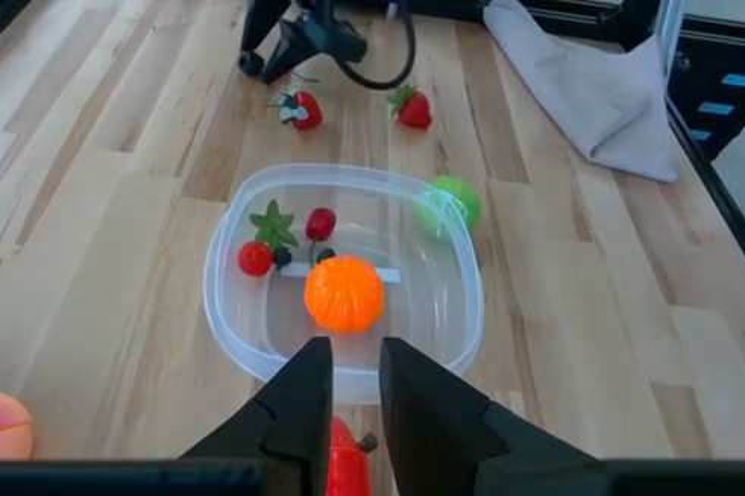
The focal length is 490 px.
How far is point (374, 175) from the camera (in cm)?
40.9
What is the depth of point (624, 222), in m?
0.427
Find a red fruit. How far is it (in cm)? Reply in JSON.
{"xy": [257, 260], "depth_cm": 34.3}
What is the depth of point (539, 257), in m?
0.392
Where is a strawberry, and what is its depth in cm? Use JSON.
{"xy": [411, 105], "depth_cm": 46.5}
